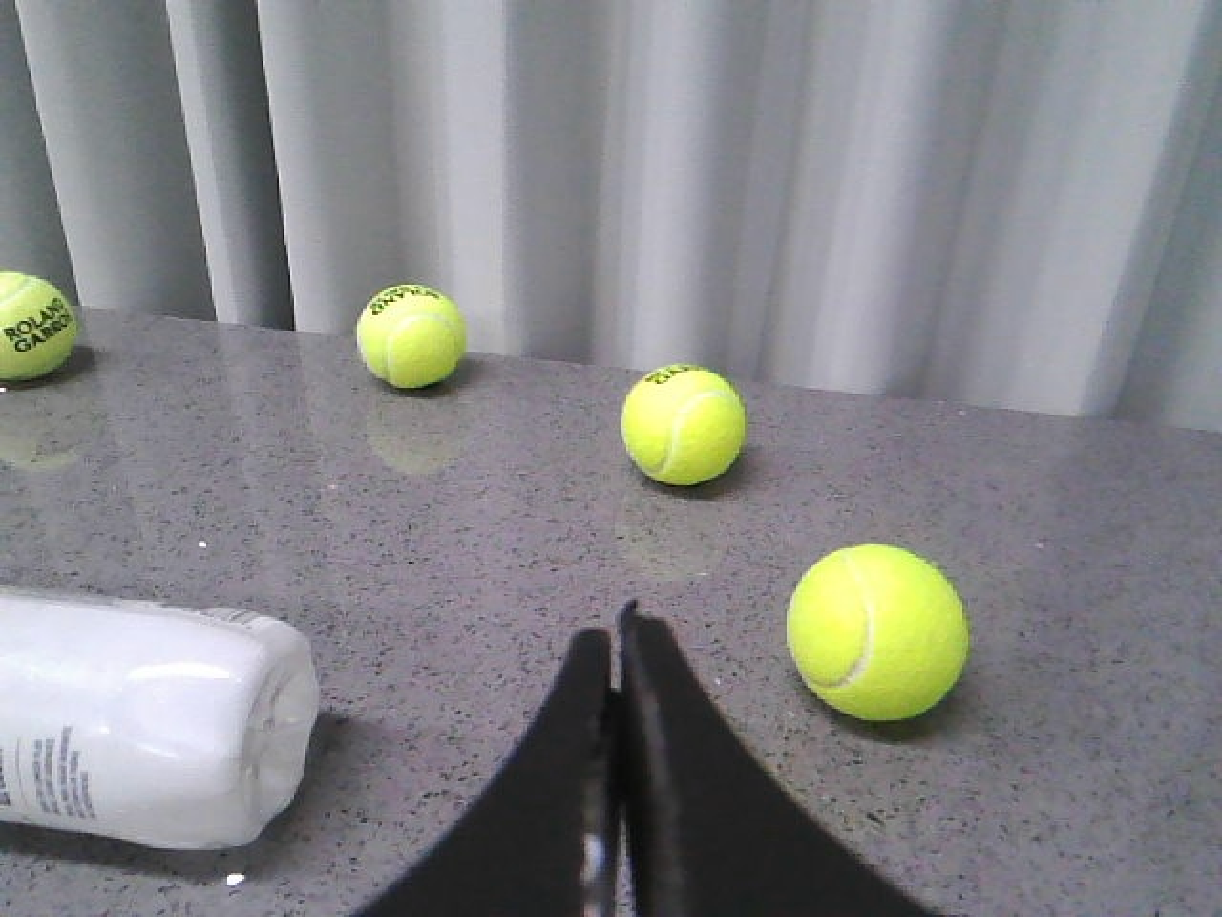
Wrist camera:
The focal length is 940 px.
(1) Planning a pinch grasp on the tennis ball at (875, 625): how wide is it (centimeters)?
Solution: 6.6 centimeters.
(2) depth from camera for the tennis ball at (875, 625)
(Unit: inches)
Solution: 13.6 inches.
